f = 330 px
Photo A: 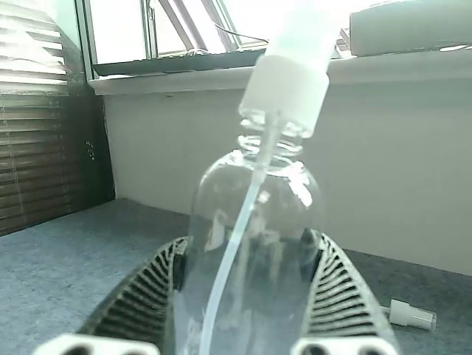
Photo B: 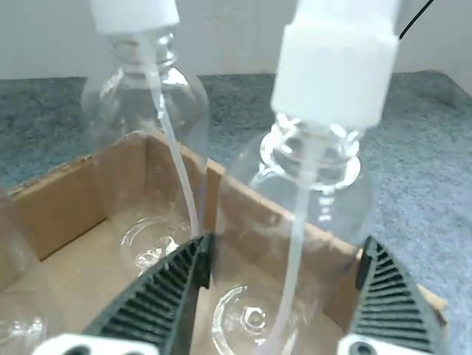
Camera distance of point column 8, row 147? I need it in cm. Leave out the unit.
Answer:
20.9
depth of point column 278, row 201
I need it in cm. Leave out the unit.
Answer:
8.1
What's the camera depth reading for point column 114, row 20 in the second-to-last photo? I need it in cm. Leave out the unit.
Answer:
74.7
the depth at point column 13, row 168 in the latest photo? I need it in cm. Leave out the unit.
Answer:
19.7
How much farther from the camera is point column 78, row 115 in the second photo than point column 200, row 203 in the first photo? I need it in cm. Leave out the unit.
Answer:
13.0
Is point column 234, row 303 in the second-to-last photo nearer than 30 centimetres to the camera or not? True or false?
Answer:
true
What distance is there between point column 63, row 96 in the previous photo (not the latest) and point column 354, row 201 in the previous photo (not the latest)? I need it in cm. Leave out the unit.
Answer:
60.8
